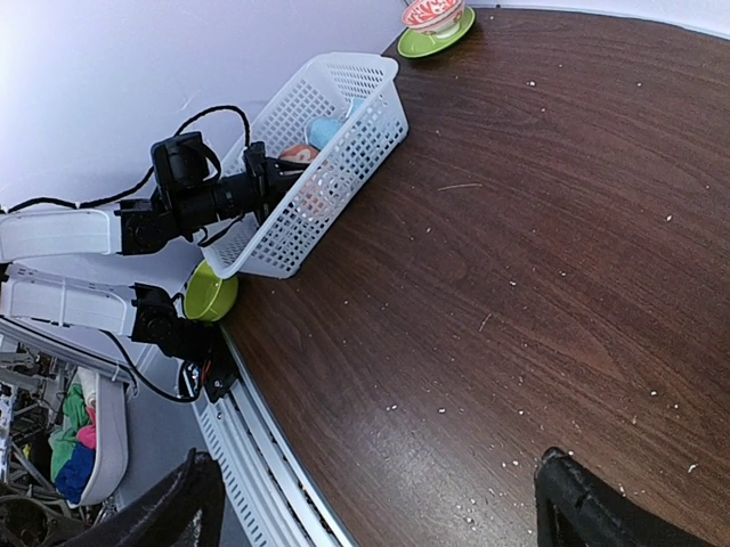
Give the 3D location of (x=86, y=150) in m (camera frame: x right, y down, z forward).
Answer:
(-0.481, -0.203, 0.509)

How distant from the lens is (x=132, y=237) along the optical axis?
408 millimetres

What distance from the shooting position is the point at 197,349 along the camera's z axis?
0.533 meters

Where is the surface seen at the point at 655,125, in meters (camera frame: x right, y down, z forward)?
(0.289, -0.148, 0.300)

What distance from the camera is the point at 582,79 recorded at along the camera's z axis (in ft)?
1.233

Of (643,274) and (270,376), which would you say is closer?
(643,274)

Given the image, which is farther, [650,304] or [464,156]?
[464,156]

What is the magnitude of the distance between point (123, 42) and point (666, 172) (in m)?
0.755

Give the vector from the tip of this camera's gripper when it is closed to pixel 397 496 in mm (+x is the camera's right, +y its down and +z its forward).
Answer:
(23, 150, 219)

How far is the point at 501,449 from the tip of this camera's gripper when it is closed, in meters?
0.233

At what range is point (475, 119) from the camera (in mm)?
452

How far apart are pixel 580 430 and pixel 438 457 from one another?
12.3 cm

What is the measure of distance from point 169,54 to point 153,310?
423mm

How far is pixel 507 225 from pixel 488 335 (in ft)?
0.370

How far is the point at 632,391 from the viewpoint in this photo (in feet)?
0.777

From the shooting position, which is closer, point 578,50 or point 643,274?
point 643,274

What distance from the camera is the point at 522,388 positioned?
293 mm

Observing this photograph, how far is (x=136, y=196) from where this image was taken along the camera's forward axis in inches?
22.80

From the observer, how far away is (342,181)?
47.6 cm

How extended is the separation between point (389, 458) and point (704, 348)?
0.289 meters

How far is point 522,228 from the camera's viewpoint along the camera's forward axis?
354 mm

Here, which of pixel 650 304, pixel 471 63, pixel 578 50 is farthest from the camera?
pixel 471 63

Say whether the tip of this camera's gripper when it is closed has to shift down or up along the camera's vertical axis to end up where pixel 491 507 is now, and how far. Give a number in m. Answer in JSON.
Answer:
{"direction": "down", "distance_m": 0.136}

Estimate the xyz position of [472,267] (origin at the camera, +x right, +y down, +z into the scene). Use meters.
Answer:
(0.100, -0.004, 0.370)

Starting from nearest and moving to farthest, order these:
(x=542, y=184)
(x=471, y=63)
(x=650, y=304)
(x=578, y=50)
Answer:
(x=650, y=304), (x=542, y=184), (x=578, y=50), (x=471, y=63)

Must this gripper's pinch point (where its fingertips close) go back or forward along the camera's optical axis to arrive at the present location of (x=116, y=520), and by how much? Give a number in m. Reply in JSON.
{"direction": "back", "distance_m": 0.037}

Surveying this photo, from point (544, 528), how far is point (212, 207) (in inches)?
19.01
